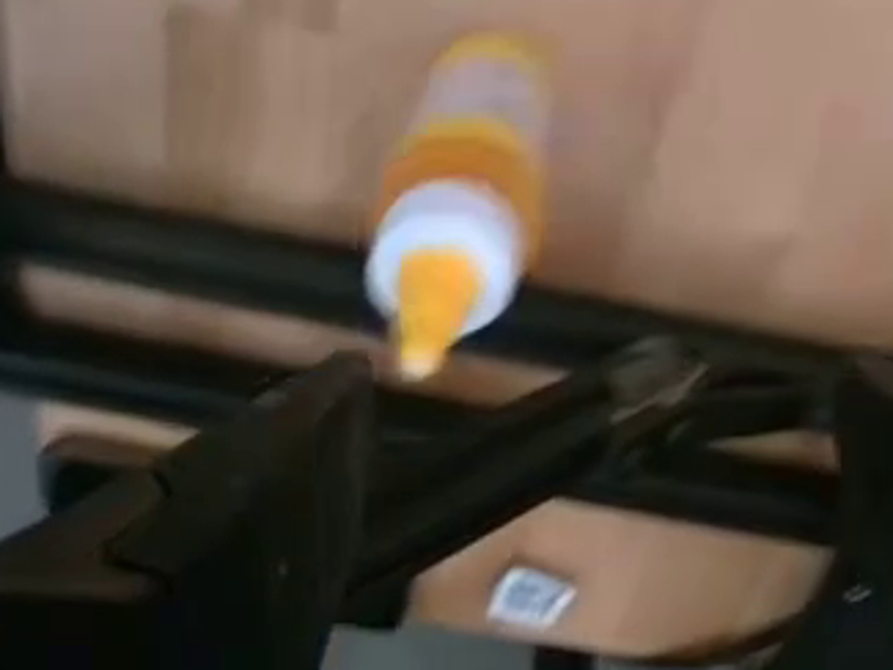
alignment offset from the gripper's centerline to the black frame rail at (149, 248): Left: 128 mm, down: 35 mm
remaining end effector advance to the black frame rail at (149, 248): 157 mm
